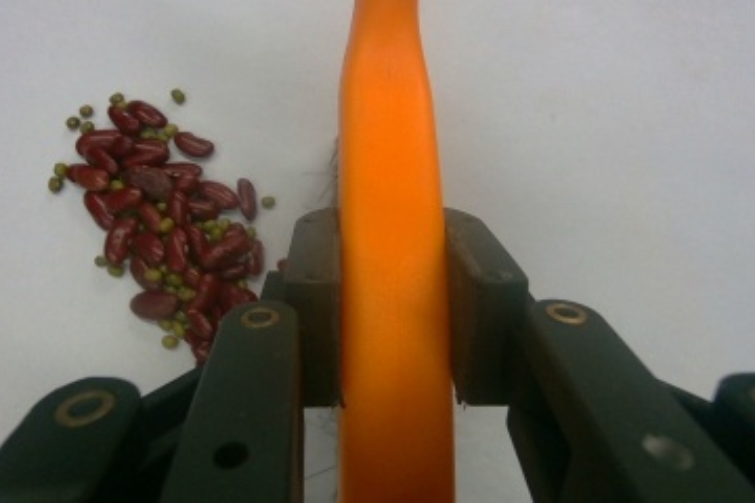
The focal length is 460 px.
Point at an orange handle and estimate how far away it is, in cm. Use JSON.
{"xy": [397, 432], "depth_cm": 7.7}
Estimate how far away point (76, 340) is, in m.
0.145
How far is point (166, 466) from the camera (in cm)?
6.3
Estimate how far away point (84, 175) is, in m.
0.157
